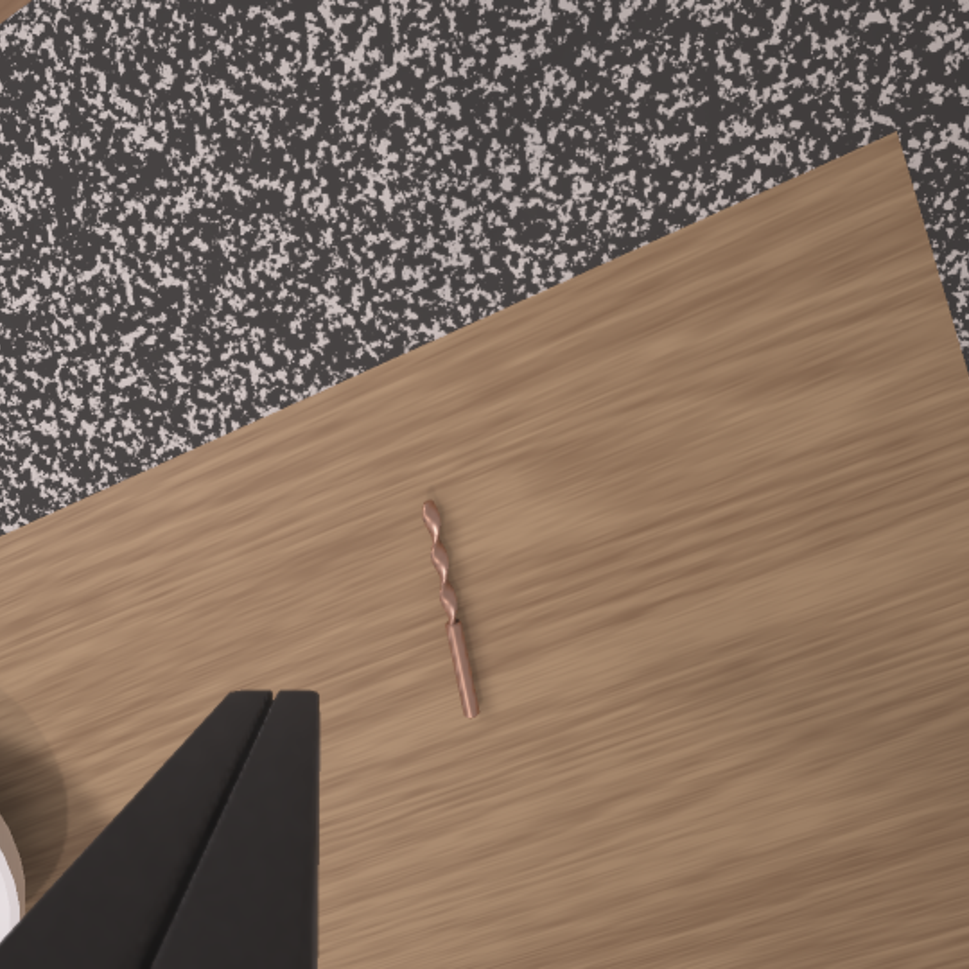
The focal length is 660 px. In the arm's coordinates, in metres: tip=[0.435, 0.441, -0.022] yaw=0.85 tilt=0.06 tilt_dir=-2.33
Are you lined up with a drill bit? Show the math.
Drill bit: at (451, 609)
Where the gripper would land: (350, 561)
Gap right in the picture ≈ 0.028 m
Gap up in the picture ≈ -0.012 m
Picture right, in the arm's axes = (cos(yaw), sin(yaw)) = (cos(0.85), sin(0.85)) = (0.660, 0.751)
Picture up, in the arm's axes = (-sin(yaw), cos(yaw)) = (-0.751, 0.660)
Move = gap right × picture right + gap up × picture up = 0.028 × (0.660, 0.751) + (-0.012) × (-0.751, 0.660) = (0.027, 0.013) m
Target = tip + move = (0.435, 0.441) + (0.027, 0.013) = (0.462, 0.454) m
Length of the move = √(0.027² + 0.013²) = 0.030 m
Lined up (within 0.02 m)? 0.030 ≥ 0.02, so no
